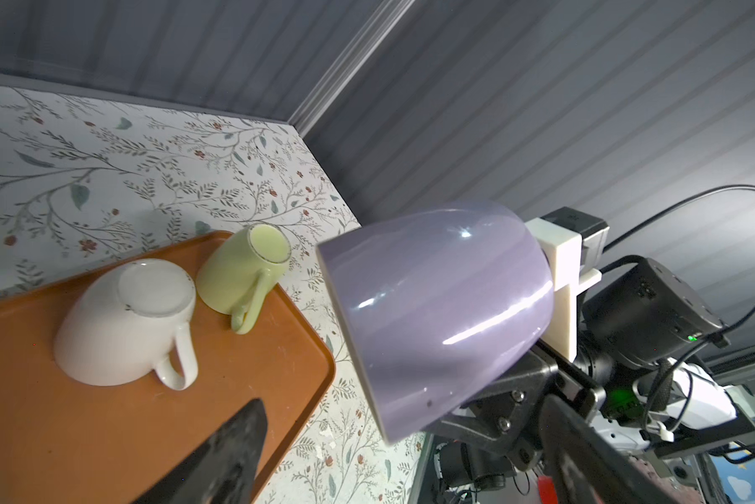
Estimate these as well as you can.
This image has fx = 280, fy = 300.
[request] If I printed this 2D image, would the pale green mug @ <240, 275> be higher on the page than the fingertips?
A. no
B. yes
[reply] B
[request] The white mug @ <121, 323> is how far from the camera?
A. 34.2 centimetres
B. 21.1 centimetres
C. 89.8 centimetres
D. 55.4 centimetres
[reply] B
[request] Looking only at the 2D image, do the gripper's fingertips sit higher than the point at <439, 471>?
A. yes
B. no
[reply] A
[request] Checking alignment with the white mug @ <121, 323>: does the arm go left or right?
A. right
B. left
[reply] B
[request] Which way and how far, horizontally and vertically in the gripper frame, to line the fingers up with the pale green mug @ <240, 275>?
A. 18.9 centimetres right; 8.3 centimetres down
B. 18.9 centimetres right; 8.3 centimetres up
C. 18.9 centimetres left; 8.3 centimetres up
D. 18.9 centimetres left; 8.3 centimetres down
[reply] D
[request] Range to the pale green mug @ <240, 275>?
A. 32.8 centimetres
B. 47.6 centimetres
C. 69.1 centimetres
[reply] A
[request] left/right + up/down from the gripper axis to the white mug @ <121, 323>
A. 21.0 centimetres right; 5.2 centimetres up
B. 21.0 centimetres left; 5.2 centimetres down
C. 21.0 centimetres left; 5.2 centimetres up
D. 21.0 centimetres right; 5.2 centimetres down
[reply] B
